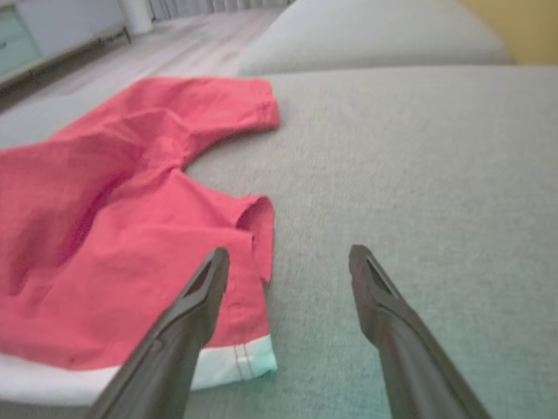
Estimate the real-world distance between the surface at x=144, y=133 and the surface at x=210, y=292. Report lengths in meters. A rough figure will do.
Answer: approx. 0.22 meters
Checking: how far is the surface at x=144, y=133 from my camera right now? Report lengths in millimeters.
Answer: approx. 264 millimeters
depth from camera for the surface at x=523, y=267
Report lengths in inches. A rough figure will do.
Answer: approx. 6 inches
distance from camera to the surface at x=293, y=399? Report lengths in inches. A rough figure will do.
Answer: approx. 5 inches
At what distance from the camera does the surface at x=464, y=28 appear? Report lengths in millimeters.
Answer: approx. 613 millimeters
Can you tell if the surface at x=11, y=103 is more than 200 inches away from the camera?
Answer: no
